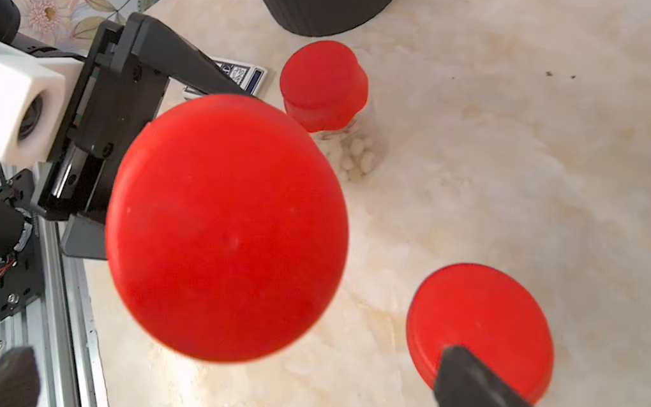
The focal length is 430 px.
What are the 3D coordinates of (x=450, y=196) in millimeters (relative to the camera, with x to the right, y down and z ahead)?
(107, -9, 419)

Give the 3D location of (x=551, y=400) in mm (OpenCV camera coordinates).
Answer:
(146, 121, 353)

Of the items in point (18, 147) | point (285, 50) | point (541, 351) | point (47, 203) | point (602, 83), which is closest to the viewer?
point (18, 147)

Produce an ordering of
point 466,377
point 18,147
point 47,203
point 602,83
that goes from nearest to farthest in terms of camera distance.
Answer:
1. point 466,377
2. point 18,147
3. point 47,203
4. point 602,83

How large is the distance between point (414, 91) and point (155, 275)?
41.1 cm

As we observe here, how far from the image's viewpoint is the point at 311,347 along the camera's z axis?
15.69 inches

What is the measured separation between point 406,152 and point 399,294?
0.129 meters

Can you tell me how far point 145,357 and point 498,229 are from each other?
1.135ft

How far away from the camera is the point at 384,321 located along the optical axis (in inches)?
15.51

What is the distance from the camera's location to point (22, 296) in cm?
48.7

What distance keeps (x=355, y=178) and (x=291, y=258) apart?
33.5 cm

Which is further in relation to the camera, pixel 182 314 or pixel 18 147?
pixel 18 147

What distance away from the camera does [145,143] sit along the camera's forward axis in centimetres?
9.7

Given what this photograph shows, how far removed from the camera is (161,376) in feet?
1.370

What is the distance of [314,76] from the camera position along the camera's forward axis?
343 mm

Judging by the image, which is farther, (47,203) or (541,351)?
(541,351)

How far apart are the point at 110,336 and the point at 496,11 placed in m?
0.524

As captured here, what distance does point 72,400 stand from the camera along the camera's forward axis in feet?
1.413

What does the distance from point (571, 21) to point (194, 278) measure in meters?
0.478

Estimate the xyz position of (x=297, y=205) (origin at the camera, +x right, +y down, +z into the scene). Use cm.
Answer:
(-0.8, 0.0, 10.7)

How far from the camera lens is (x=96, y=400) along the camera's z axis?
1.400 feet

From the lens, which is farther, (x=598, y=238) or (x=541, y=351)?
(x=598, y=238)

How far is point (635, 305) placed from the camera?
362 millimetres
